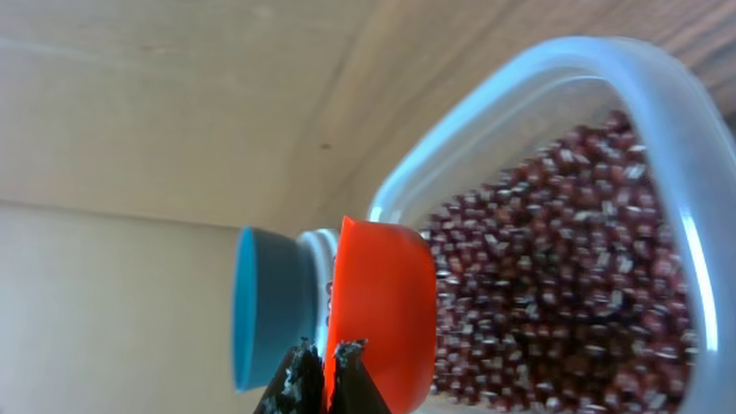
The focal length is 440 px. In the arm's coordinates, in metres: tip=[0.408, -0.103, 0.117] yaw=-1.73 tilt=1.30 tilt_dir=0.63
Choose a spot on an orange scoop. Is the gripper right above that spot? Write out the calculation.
Orange scoop: at (382, 314)
Spot straight below the gripper: (642, 367)
Gap right in the picture ~ -0.011 m
Gap up in the picture ~ 0.013 m
Picture right, in the arm's axes = (cos(yaw), sin(yaw)) = (cos(-1.73), sin(-1.73)) = (-0.159, -0.987)
Picture up, in the arm's axes = (-sin(yaw), cos(yaw)) = (0.987, -0.159)
Move = gap right * picture right + gap up * picture up = -0.011 * (-0.159, -0.987) + 0.013 * (0.987, -0.159) = (0.015, 0.009) m
Target = tip + move = (0.408, -0.103) + (0.015, 0.009) = (0.423, -0.094) m
Distance to move = sqrt(0.015**2 + 0.009**2) = 0.017 m
Lined up (within 0.02 m)? 0.017 < 0.02, so yes
